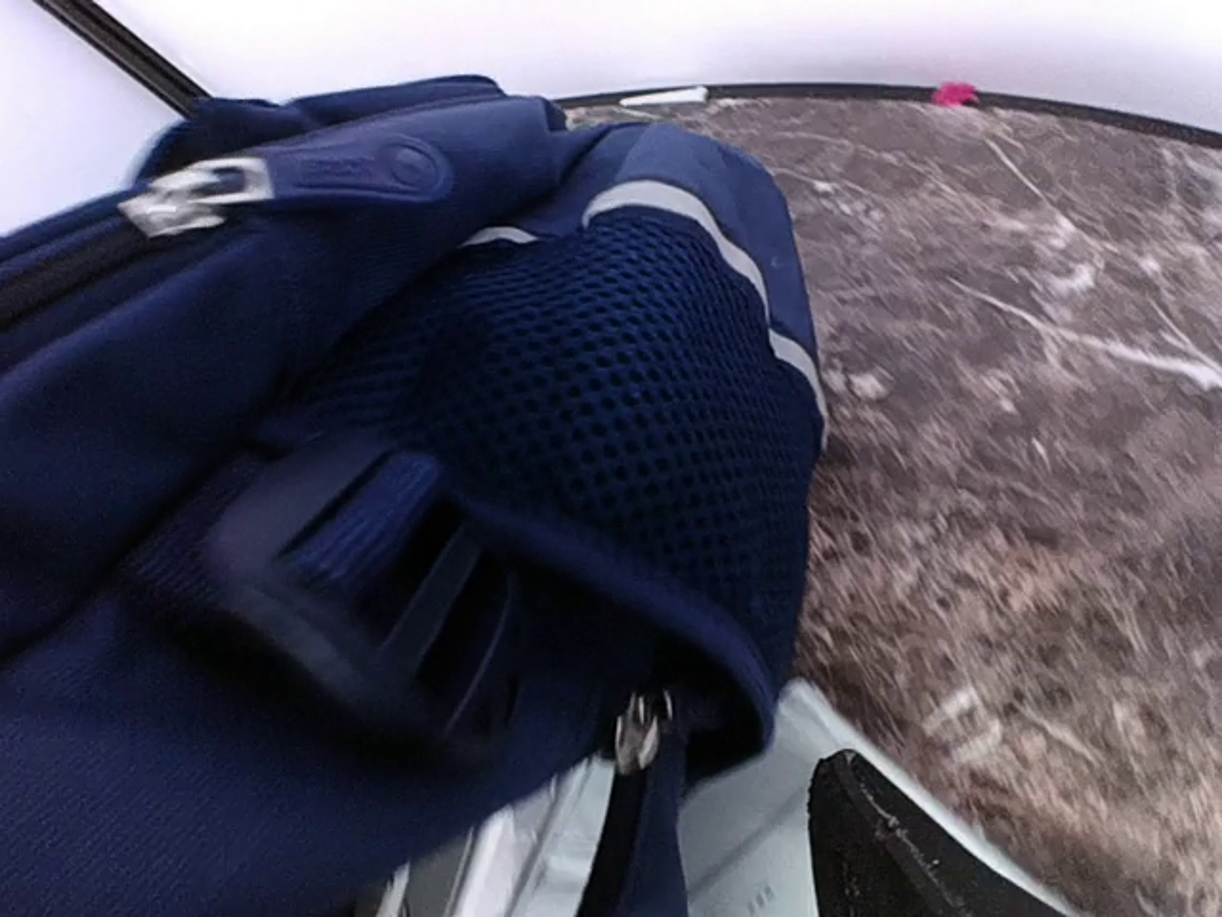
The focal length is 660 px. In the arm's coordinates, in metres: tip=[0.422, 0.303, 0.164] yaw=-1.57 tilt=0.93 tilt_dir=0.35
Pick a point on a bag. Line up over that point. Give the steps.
Bag: at (413, 409)
Spot straight below the gripper: (773, 748)
Offset right in the picture ~ -0.016 m
Offset up in the picture ~ 0.057 m
Picture right, in the arm's axes = (cos(yaw), sin(yaw)) = (cos(-1.57), sin(-1.57)) = (0.001, -1.000)
Picture up, in the arm's axes = (-sin(yaw), cos(yaw)) = (1.000, 0.001)
Move = offset right * picture right + offset up * picture up = -0.016 * (0.001, -1.000) + 0.057 * (1.000, 0.001) = (0.057, 0.016) m
Goal = tip + move = (0.422, 0.303) + (0.057, 0.016) = (0.479, 0.319) m
Distance to move = sqrt(0.057**2 + 0.016**2) = 0.059 m
Lined up to begin with (within 0.02 m)? 0.059 >= 0.02, so no
